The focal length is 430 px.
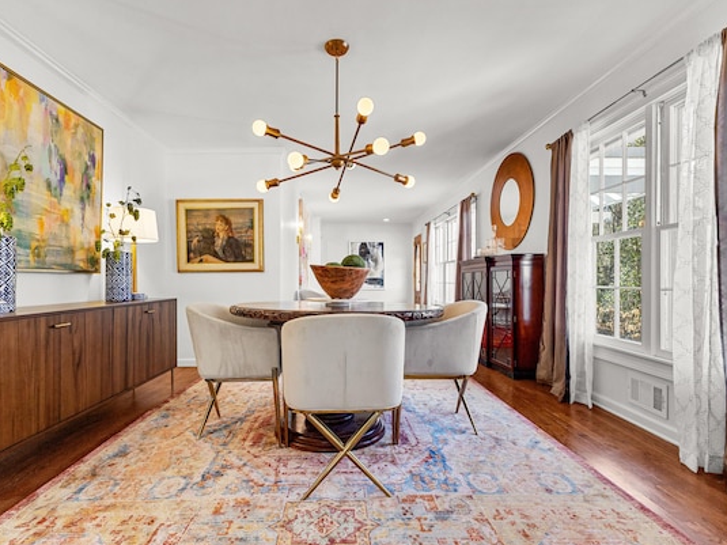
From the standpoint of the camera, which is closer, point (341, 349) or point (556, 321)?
point (341, 349)

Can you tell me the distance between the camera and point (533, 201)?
456 centimetres

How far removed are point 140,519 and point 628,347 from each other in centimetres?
317

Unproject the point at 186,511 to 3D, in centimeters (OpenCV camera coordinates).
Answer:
(-73, 99, 174)

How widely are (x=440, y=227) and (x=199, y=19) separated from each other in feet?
22.1

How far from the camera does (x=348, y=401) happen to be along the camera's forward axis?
1.88m

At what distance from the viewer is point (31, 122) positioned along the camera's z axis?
2615 millimetres

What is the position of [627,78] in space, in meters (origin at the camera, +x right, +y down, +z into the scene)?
(1.81, -1.34, 3.12)

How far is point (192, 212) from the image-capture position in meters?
4.85

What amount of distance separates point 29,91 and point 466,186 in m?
5.49

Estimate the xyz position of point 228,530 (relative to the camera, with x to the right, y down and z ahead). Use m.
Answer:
(-0.51, 0.98, 1.62)

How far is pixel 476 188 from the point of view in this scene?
20.6 feet

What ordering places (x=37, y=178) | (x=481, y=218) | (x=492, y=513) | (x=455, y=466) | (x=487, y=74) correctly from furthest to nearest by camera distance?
(x=481, y=218) → (x=487, y=74) → (x=37, y=178) → (x=455, y=466) → (x=492, y=513)

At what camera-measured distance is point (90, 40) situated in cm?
260

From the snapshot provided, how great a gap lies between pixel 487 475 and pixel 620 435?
1.16m

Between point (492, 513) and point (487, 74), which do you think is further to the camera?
point (487, 74)

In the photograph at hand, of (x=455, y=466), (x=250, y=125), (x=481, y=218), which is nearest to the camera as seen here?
(x=455, y=466)

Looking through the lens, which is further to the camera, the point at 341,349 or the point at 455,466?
the point at 455,466

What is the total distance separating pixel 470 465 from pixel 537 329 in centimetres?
240

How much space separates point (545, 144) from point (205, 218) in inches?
143

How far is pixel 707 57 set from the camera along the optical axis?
2.35 meters

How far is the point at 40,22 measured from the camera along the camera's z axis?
240 centimetres

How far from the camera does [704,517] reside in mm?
1815
